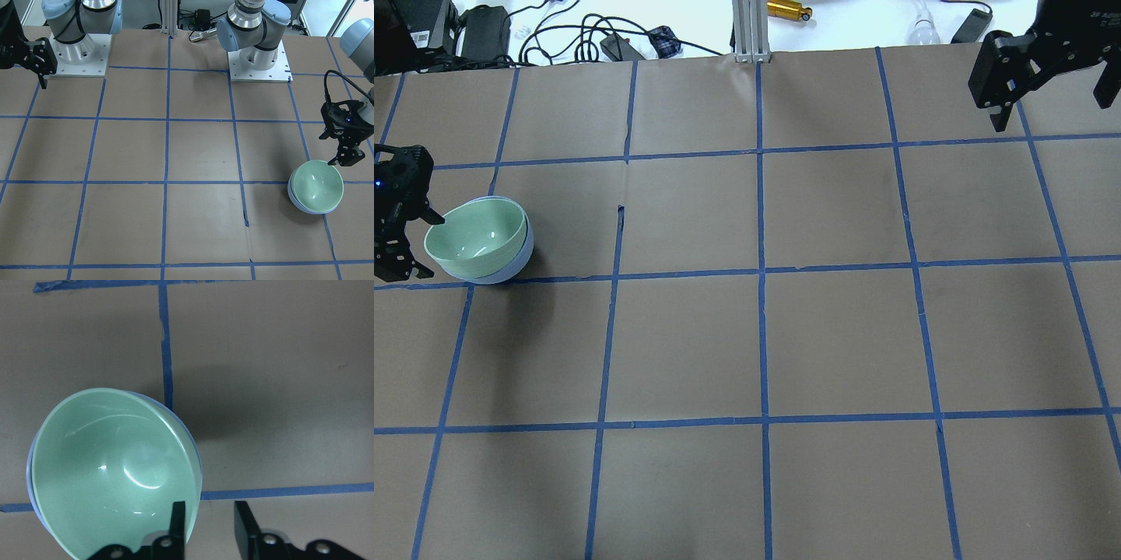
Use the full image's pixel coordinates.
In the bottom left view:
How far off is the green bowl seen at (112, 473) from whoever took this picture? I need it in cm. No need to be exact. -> The depth of the green bowl seen at (112, 473) is 26 centimetres.
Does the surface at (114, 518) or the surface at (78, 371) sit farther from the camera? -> Of the surface at (114, 518) and the surface at (78, 371), the one with the larger depth is the surface at (78, 371).
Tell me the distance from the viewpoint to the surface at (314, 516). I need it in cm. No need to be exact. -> The camera's distance to the surface at (314, 516) comes out to 33 centimetres.
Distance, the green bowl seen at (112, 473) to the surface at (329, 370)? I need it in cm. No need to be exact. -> The surface at (329, 370) lies at a distance from the green bowl seen at (112, 473) of about 26 centimetres.
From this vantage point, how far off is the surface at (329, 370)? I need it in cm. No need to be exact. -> The camera is separated from the surface at (329, 370) by 30 centimetres.
